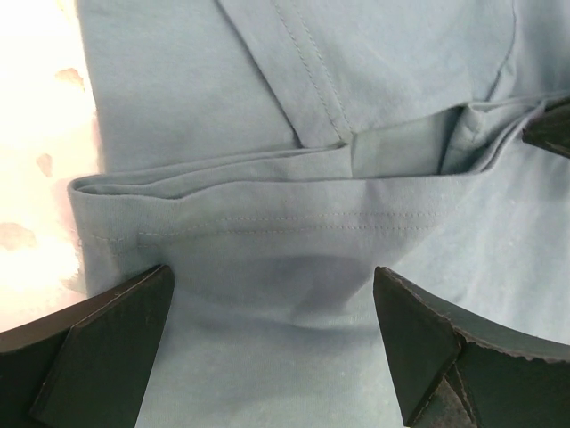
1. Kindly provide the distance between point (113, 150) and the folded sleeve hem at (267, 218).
6.6 cm
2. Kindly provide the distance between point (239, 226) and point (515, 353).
10.9 cm
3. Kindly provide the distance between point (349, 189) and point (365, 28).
7.0 cm
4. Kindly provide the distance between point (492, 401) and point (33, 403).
8.8 cm
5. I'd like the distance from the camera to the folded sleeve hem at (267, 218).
Around 15.1 cm.
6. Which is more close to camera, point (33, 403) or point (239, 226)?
Point (33, 403), by the look of it.
